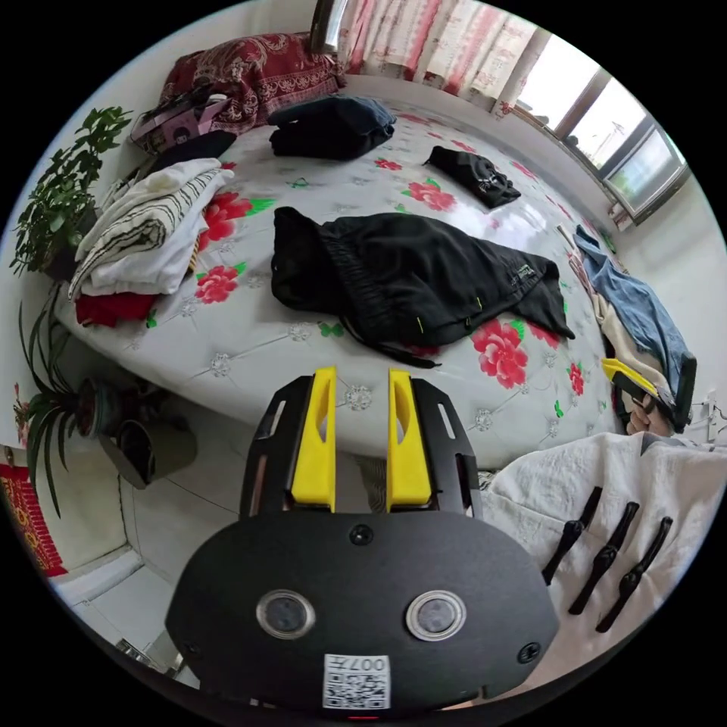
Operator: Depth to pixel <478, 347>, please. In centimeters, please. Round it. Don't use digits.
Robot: thirty-six centimetres
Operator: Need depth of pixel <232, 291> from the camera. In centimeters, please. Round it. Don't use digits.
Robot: thirty-one centimetres
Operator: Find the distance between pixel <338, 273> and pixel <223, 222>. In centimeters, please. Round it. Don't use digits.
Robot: thirty-four centimetres
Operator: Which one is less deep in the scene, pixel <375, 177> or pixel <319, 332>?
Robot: pixel <319, 332>
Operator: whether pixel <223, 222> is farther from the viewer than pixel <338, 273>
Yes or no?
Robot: yes
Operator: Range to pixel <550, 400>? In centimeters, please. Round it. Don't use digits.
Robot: thirty-six centimetres
